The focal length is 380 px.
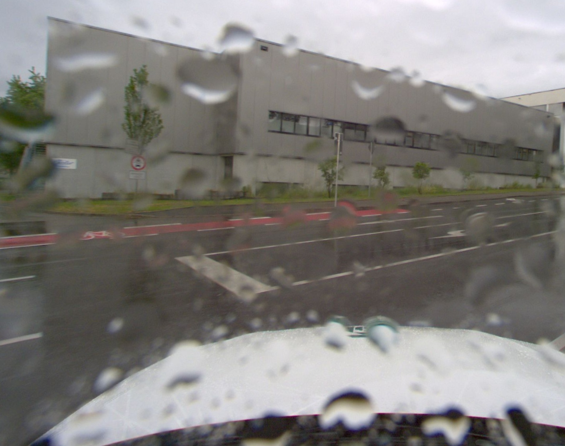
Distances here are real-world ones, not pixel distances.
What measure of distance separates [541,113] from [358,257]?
4234 centimetres

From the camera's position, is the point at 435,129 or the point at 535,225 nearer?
the point at 535,225

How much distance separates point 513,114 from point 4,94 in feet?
216

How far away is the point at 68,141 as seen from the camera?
26.1 metres

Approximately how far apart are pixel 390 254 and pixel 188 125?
24.0 meters

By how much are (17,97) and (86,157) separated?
134ft

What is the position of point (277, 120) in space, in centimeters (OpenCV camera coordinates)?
(-20, -719, 2705)

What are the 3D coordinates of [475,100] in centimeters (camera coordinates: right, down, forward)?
(1836, -1144, 3264)

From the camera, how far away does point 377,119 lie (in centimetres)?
2868

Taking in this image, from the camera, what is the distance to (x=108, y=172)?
2734 centimetres

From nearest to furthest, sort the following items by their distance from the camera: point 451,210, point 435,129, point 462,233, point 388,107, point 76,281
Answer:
point 462,233 → point 451,210 → point 76,281 → point 388,107 → point 435,129

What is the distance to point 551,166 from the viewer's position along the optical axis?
38654 millimetres

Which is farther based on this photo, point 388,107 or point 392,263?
point 388,107

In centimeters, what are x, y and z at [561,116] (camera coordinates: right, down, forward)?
(3460, -1286, 4072)

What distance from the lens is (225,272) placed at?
648 cm

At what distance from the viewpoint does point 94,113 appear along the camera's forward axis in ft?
86.4

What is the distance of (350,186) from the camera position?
26.7m

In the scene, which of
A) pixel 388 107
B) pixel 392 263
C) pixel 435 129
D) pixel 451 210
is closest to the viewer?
pixel 392 263

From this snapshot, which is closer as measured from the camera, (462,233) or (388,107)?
(462,233)

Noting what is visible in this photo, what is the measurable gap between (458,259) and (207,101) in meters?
25.3

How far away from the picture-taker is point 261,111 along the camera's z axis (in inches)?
990

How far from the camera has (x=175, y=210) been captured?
16.4 metres

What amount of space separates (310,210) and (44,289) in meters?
18.7
